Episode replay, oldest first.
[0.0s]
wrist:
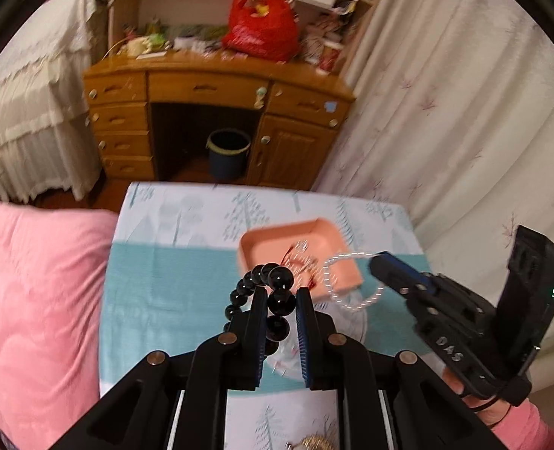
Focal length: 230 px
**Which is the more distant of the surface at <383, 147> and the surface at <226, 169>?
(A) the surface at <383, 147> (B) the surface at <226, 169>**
(B)

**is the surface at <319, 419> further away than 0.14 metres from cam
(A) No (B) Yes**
(B)

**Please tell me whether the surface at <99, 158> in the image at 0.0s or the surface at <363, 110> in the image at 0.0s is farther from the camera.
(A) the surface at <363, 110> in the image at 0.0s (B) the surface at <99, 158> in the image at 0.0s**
(B)

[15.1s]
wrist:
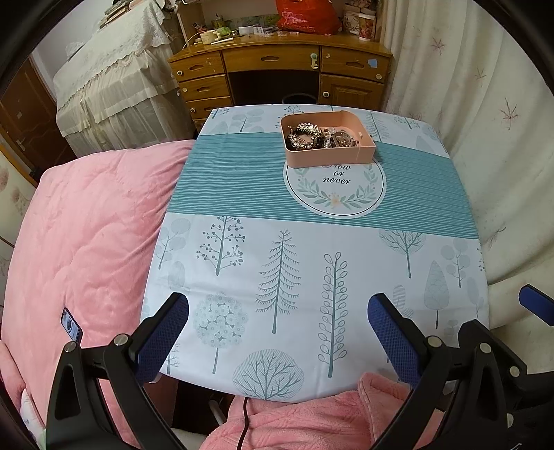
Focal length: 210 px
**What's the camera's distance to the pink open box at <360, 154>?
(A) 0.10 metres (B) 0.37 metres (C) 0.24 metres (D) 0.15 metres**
(B)

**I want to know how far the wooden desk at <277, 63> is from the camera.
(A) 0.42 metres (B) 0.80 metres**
(B)

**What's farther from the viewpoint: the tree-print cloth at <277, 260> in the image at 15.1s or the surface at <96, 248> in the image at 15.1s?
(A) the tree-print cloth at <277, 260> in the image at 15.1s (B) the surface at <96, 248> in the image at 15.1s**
(B)

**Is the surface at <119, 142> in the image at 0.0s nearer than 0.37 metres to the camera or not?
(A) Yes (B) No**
(B)

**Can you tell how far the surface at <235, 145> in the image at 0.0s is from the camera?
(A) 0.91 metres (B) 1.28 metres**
(B)

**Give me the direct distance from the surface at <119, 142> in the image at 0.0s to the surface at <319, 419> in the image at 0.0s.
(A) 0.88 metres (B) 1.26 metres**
(B)

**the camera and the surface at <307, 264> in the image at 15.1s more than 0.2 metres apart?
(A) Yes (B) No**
(A)

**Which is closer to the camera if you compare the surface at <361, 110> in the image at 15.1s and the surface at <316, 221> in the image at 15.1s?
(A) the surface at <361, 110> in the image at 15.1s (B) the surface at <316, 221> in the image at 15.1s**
(B)

